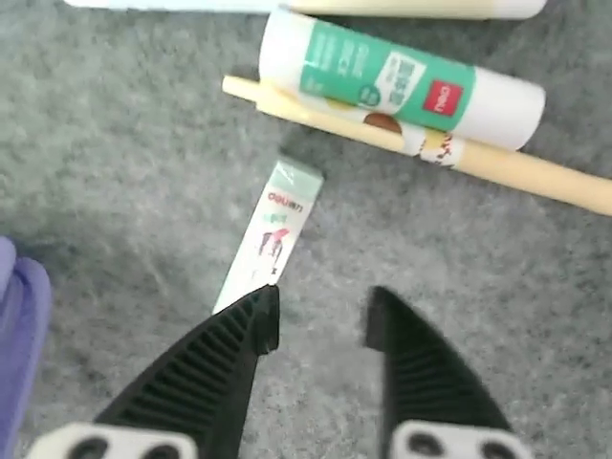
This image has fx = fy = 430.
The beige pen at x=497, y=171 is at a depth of 139 millimeters.
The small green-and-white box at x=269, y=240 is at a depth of 156 millimeters.
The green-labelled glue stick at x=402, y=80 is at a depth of 126 millimeters.
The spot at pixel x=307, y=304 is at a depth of 163 millimeters.
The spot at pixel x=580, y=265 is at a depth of 151 millimeters.
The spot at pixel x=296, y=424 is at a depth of 181 millimeters.
